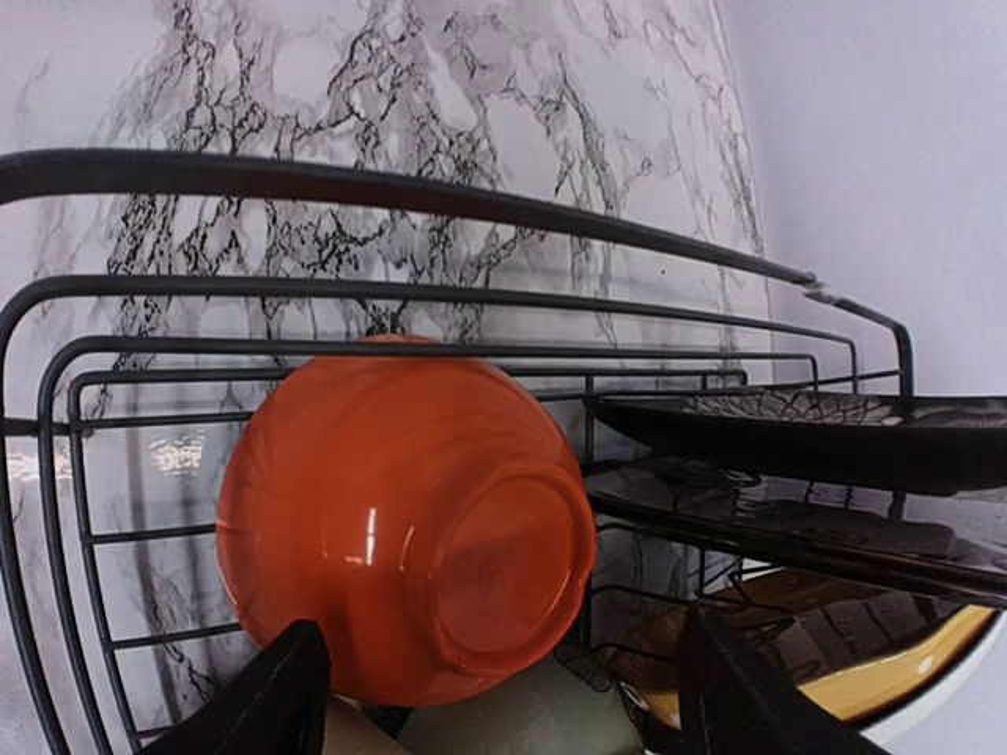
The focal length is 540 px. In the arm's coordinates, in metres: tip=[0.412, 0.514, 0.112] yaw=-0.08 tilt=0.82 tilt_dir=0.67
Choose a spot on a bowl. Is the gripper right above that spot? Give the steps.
Bowl: at (395, 527)
Where the gripper would land: (441, 612)
Offset right in the picture ≈ -0.008 m
Offset up in the picture ≈ 0.020 m
Picture right, in the arm's axes = (cos(yaw), sin(yaw)) = (cos(-0.08), sin(-0.08)) = (0.997, -0.080)
Picture up, in the arm's axes = (-sin(yaw), cos(yaw)) = (0.080, 0.997)
Move = offset right × picture right + offset up × picture up = -0.008 × (0.997, -0.080) + 0.020 × (0.080, 0.997) = (-0.006, 0.021) m
New position = tip + move = (0.412, 0.514) + (-0.006, 0.021) = (0.406, 0.535) m
Length of the move = √((-0.006)² + 0.021²) = 0.022 m
Lined up (within 0.02 m)? 0.022 ≥ 0.02, so no
